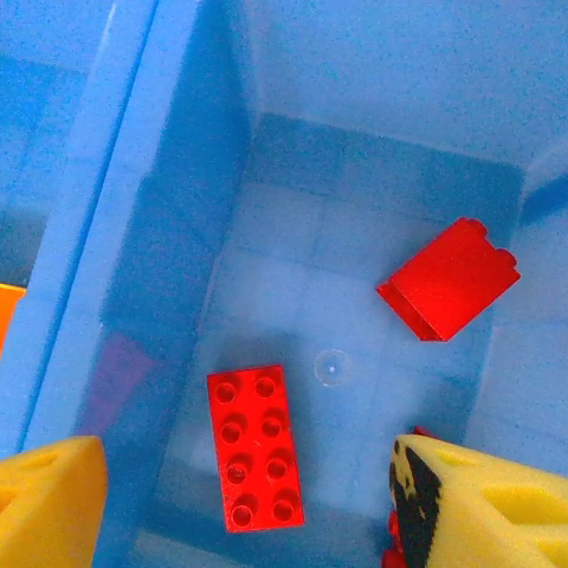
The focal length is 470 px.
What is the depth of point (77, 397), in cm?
10.7
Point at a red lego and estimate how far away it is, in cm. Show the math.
Pixel: (259, 479)
Edge pixels: (245, 370), (266, 527)
Apparent span = √((266 − 245)² + (527 − 370)²) = 158 px
Real span ≈ 6.2 cm
Distance = focal length × real span / apparent span = 470 × 6.2 / 158 = 18.4 cm
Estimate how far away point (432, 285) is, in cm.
17.8
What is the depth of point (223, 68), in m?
0.149
